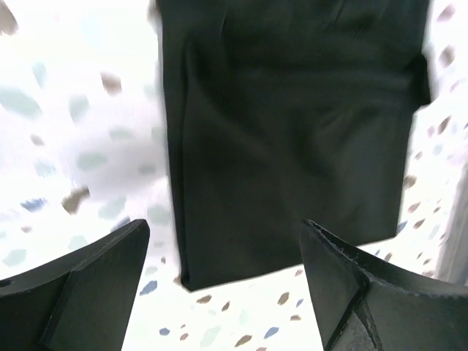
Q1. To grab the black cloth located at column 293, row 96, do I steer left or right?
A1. Pretty sure it's right.

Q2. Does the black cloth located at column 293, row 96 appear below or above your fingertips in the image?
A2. The black cloth located at column 293, row 96 appears above the fingertips in the image.

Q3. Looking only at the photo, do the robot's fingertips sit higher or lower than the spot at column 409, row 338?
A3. In the photo, the robot's fingertips appear higher than the spot at column 409, row 338.

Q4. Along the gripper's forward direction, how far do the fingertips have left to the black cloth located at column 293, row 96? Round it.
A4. 10 cm.

